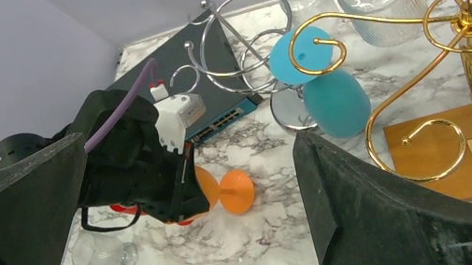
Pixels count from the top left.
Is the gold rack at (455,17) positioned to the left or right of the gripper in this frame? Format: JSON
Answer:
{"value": "right"}
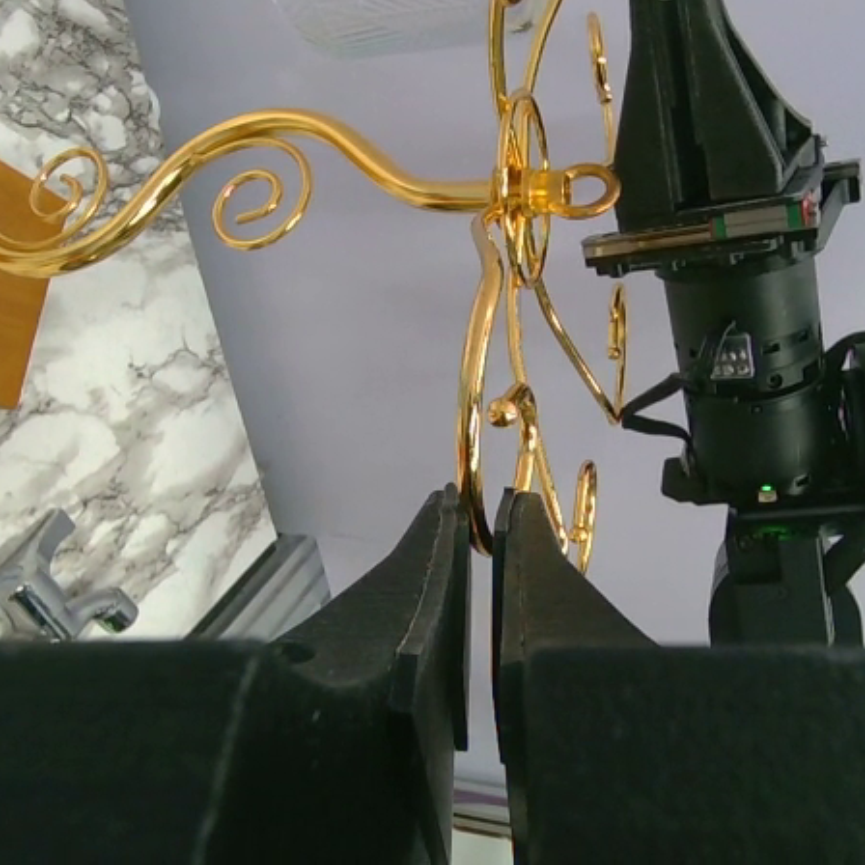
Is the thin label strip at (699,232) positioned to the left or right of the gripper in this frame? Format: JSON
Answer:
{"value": "right"}
